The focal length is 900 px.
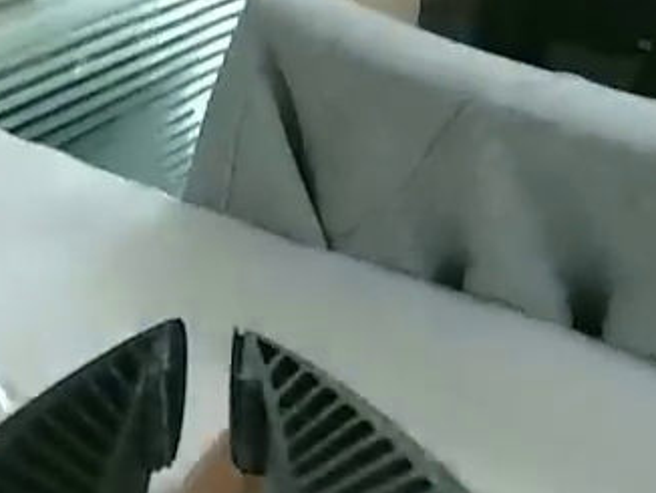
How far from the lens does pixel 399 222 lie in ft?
2.046

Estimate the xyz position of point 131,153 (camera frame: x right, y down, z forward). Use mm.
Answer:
(-251, -118, 1141)

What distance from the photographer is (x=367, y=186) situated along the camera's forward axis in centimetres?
61.9

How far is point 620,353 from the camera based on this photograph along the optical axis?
0.580 meters

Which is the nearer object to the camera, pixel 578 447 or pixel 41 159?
pixel 578 447

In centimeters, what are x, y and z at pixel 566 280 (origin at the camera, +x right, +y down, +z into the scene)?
(14.6, 2.1, 57.7)

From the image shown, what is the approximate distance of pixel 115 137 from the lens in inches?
43.66

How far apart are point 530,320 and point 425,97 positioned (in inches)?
6.37

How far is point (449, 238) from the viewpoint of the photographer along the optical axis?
23.93 inches

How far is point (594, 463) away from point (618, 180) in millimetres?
154

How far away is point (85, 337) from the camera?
0.551m

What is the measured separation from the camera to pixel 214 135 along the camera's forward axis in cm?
65.5

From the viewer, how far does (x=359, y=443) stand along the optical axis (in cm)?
10.8

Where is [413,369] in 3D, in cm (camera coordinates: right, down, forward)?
(5.1, 7.3, 55.4)

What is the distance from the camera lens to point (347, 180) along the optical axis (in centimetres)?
62.4

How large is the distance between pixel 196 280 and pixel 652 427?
11.41 inches

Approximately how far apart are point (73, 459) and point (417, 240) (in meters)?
0.530

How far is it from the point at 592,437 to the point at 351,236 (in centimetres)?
21.0

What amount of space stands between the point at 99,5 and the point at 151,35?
98 millimetres
